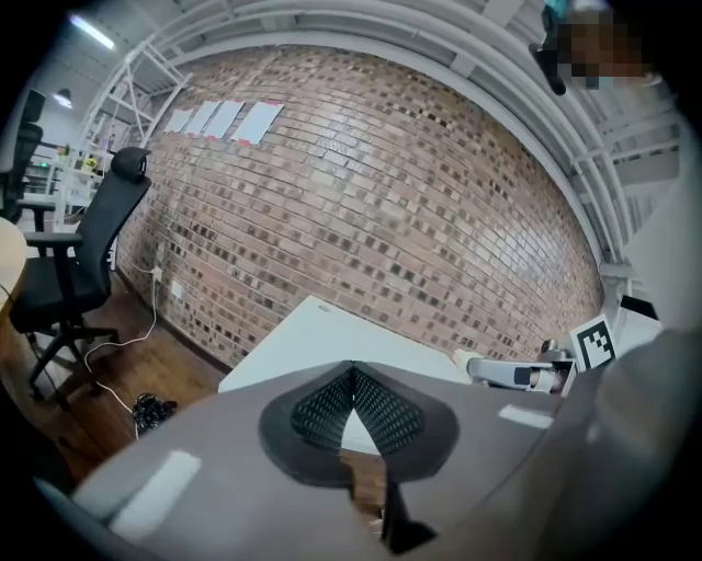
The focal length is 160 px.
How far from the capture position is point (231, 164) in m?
0.687

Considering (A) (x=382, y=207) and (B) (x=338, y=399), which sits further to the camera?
(A) (x=382, y=207)

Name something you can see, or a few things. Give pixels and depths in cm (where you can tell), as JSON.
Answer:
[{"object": "black office chair", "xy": [78, 263]}, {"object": "table", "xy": [319, 340], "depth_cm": 44.2}]

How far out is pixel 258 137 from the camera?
67.0 cm

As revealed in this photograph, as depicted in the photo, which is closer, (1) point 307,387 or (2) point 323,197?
(1) point 307,387

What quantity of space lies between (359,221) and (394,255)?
0.228 meters

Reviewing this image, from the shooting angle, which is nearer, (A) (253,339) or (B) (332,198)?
(B) (332,198)

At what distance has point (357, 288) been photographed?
2.557ft

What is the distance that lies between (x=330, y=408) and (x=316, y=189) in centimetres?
82.5

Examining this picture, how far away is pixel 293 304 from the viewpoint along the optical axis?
0.786 metres

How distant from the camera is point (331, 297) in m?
0.784

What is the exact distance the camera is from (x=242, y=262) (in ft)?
2.481

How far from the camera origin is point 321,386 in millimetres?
74

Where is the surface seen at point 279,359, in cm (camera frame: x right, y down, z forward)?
(-14.1, 16.1, 29.6)

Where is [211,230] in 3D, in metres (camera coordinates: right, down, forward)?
(-0.761, -0.267, 0.731)

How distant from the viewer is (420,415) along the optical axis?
0.051m

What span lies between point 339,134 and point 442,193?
60.4 cm

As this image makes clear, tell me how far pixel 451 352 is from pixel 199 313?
1524 mm
